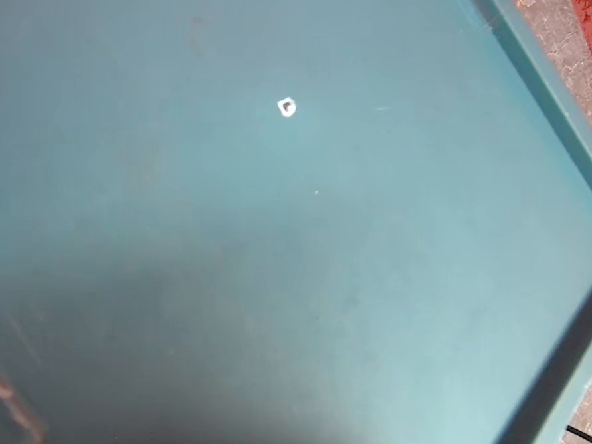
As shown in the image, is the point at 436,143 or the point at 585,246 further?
the point at 585,246

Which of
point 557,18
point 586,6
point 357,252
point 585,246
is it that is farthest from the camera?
point 586,6

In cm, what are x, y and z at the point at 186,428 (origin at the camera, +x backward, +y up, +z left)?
(-8.1, -3.8, 2.2)

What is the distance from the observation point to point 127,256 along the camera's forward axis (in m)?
0.083

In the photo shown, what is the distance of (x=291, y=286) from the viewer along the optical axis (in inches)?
4.02

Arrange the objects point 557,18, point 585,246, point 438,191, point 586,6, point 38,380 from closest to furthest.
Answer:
point 38,380 < point 438,191 < point 585,246 < point 557,18 < point 586,6

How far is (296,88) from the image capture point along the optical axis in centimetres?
11.9

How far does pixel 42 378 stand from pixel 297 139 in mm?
77

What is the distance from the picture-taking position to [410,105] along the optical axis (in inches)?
5.48

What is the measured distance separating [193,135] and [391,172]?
56 mm

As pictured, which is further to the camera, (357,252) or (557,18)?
(557,18)

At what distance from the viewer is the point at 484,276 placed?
5.27 inches

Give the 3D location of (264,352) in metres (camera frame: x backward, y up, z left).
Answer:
(-0.094, -0.027, 0.007)

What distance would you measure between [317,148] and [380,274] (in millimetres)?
33

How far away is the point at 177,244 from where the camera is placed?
90mm

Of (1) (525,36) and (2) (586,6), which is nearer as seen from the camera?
(1) (525,36)

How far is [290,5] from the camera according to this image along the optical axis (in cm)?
12.6

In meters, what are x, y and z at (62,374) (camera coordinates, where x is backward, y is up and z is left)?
(-0.072, -0.025, 0.042)

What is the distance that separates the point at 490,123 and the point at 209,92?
0.303 ft

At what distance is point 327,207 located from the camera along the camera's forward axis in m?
0.114

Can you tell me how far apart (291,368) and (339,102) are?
6.7 cm

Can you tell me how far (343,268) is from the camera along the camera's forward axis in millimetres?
111
